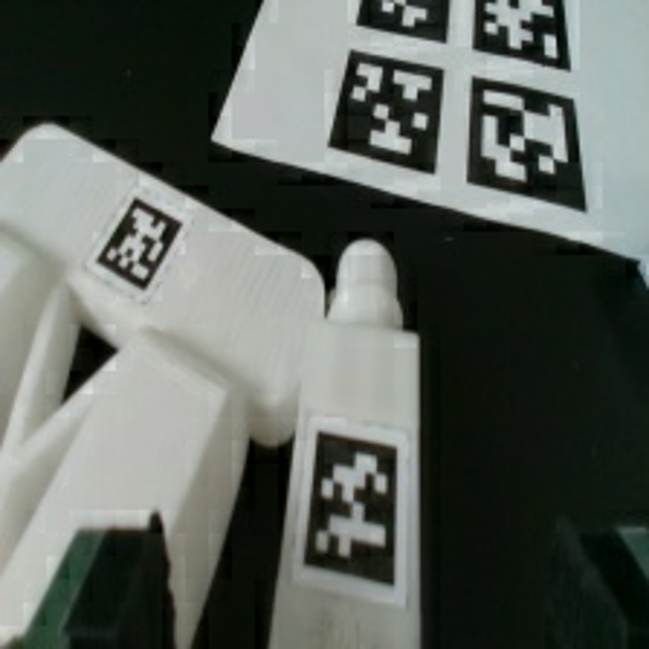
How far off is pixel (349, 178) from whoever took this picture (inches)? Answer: 7.8in.
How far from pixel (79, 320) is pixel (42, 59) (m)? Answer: 0.130m.
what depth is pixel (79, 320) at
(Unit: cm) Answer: 14.8cm.
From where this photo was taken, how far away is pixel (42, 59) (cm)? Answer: 23.3cm.
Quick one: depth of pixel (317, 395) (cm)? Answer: 11.6cm.
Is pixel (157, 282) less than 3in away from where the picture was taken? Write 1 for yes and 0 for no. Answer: 0
